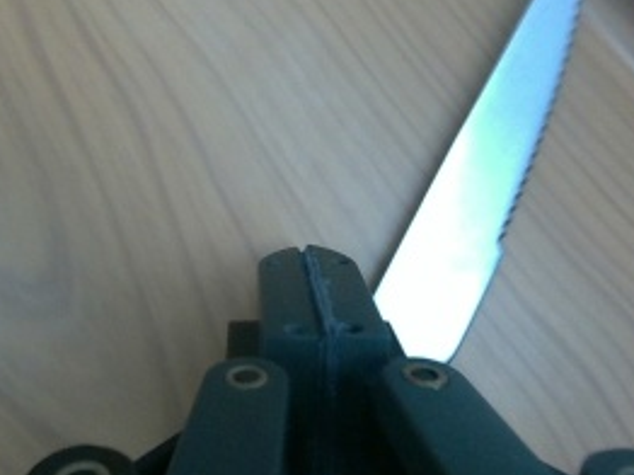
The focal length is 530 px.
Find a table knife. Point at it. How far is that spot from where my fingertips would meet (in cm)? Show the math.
Where the fingertips would meet: at (294, 292), depth ≈ 11.2 cm
Table knife: at (477, 199), depth ≈ 11.4 cm
Ahead = object depth − fingertip depth = 11.4 − 11.2 = 0.2 cm
Right of the fingertips ≈ 4.0 cm
Down from the fingertips ≈ -2.0 cm
Straight-line distance = √(ahead² + right² + down²) = √(0.2² + 4.0² + (-2.0)²) = 4.5 cm
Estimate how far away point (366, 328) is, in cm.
7.5
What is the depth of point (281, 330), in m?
0.075
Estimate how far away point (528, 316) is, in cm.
11.3
